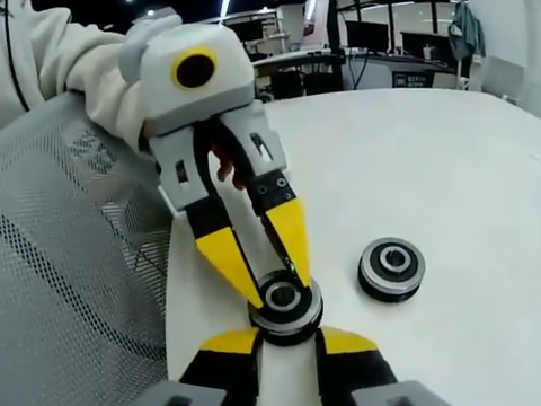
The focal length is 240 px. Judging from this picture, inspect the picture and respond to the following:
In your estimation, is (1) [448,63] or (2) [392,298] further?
(1) [448,63]

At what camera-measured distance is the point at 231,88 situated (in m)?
0.141

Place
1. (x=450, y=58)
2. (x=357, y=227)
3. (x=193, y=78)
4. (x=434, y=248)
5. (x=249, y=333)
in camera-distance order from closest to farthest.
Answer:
1. (x=249, y=333)
2. (x=193, y=78)
3. (x=434, y=248)
4. (x=357, y=227)
5. (x=450, y=58)

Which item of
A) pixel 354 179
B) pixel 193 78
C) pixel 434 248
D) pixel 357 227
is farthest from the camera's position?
pixel 354 179

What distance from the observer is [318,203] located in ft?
0.702

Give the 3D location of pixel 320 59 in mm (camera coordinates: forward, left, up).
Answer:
(631, -148, 445)

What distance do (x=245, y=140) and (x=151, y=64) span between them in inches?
3.08

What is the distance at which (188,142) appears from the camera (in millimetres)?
150

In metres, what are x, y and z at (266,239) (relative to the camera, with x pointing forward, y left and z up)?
(0.189, 0.003, -0.029)

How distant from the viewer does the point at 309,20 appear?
0.691 meters

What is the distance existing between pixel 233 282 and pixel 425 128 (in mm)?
387

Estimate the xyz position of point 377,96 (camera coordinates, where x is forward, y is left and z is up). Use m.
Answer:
(0.509, -0.259, 0.268)

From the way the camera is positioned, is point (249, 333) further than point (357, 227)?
No

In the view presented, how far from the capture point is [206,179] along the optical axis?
0.486 feet

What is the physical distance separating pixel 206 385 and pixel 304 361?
6.7 cm

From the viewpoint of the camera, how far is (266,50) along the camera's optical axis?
3612mm

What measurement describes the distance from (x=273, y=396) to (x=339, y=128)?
1.176 ft

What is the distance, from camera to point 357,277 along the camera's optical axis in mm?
141

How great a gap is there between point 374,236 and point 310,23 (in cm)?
85.7

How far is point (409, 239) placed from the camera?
16.0 centimetres

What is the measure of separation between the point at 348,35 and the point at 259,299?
2793mm

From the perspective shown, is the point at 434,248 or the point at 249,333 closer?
the point at 249,333

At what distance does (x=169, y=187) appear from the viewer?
0.137 meters
